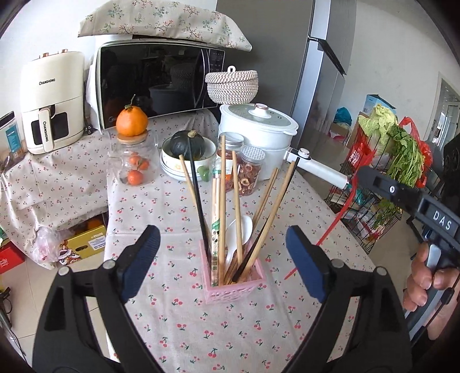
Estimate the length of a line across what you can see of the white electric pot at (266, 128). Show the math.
Physical size ≈ 20.0 cm
Opposite edges: (220, 121), (285, 153)
Size in pixels = √((285 − 220)² + (153 − 121)²) = 72 px
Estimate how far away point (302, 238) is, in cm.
8.9
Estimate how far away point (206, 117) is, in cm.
72.7
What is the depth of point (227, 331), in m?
0.200
